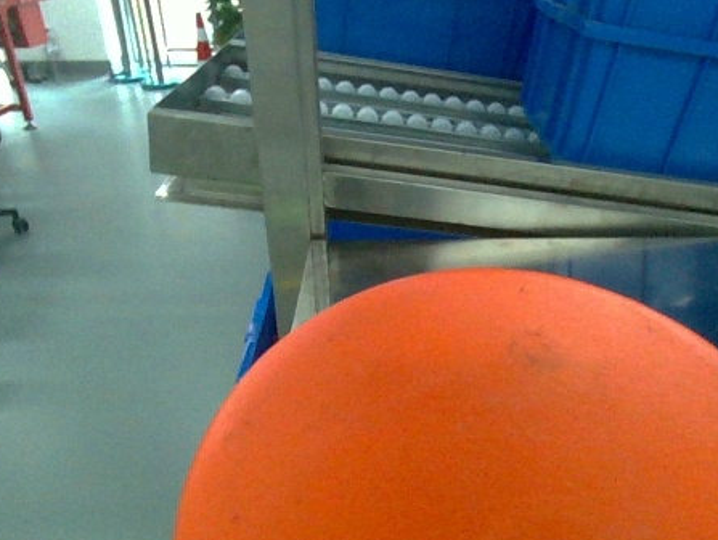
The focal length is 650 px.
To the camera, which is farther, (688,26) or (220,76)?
(220,76)

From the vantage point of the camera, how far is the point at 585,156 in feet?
2.63

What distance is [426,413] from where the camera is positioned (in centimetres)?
6.8

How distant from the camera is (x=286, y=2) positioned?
0.62 metres

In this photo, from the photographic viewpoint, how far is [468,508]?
0.06 m

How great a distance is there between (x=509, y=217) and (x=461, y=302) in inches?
26.78

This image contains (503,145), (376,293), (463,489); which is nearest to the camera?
(463,489)

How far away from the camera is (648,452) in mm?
63

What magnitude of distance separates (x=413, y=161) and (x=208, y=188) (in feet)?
0.80

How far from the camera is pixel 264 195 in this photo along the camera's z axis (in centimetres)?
71.8

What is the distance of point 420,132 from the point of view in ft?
3.08

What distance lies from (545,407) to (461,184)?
688 millimetres

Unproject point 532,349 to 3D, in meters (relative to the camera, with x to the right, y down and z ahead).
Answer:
(0.020, 0.009, 0.073)

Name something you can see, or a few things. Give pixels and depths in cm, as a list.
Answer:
- orange (535,484): 6.1 cm

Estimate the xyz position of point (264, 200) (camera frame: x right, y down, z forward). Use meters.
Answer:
(-0.103, -0.075, 0.721)

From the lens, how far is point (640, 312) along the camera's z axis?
81 mm

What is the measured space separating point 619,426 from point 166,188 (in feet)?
2.56

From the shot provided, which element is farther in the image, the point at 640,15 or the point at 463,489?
the point at 640,15
